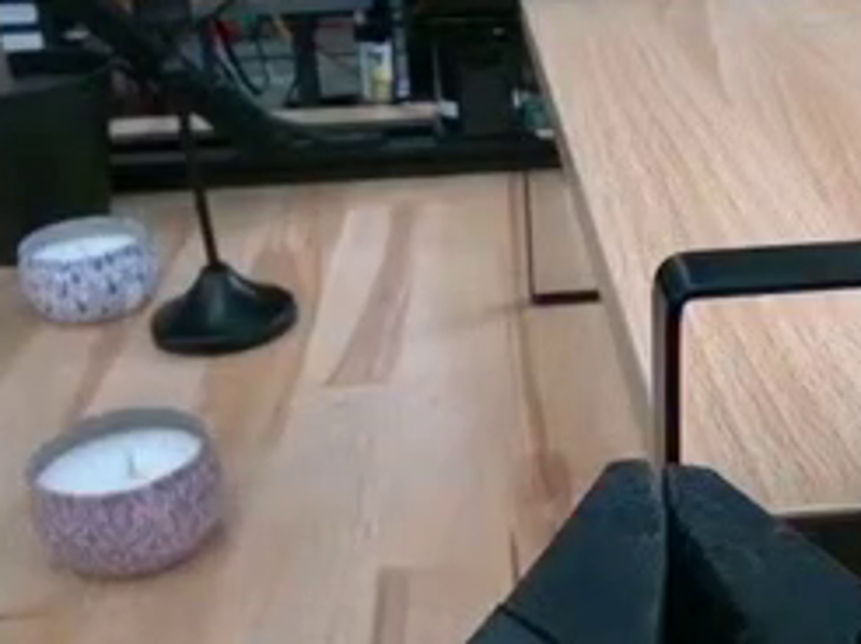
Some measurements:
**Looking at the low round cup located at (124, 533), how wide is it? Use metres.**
0.059 metres

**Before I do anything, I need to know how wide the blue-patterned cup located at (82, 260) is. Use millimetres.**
62 millimetres

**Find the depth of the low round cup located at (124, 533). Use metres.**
0.367 metres

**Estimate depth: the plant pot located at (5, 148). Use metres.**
0.590 metres

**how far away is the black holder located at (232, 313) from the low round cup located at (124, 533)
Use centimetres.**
18.1 centimetres

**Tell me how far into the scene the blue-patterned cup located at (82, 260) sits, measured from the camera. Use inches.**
21.3 inches

